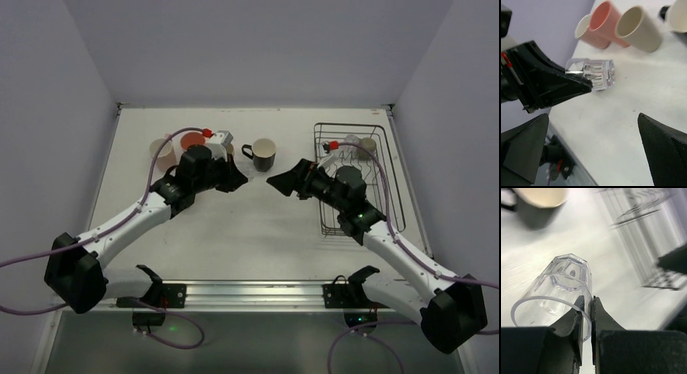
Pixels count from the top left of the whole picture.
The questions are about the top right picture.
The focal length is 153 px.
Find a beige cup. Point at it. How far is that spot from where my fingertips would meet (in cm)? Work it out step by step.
Where the fingertips would meet: at (592, 113), depth: about 14.9 cm
Beige cup: at (637, 29), depth: about 32.0 cm
Forward = object depth - fingertip depth = 32.0 - 14.9 = 17.1 cm
Right of the fingertips: about 9.4 cm
Down from the fingertips: about -15.7 cm
Total distance = sqrt(forward^2 + right^2 + down^2) = sqrt(17.1^2 + 9.4^2 + (-15.7)^2) = 25.0 cm
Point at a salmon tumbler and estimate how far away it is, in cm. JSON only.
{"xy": [605, 24], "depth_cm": 38.5}
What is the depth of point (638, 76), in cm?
41.1
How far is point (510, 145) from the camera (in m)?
0.08
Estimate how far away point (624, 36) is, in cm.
37.5
